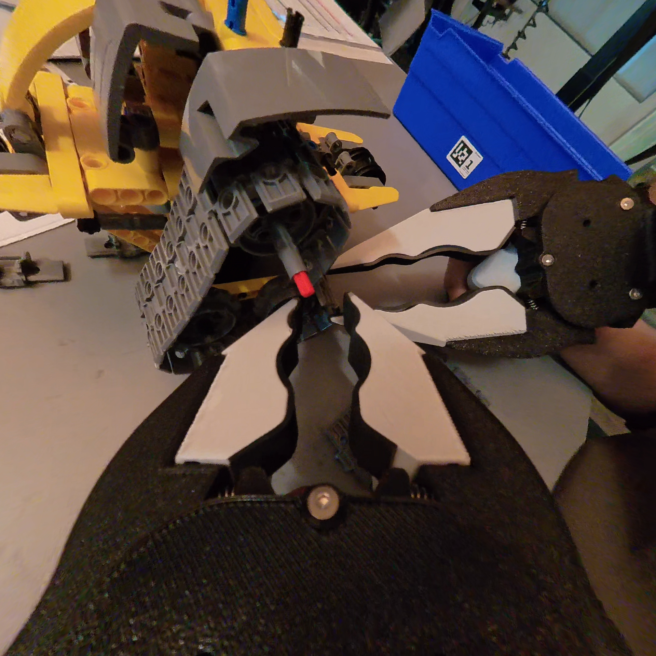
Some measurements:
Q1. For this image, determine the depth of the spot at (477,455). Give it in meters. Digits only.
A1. 0.065

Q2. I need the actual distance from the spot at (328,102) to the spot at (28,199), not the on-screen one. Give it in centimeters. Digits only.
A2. 9.4

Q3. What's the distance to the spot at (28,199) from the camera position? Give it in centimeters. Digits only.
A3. 8.4

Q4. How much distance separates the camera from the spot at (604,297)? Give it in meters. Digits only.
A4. 0.135

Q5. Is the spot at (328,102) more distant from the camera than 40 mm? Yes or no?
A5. Yes.

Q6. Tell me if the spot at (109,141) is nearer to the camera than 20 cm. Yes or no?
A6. Yes.

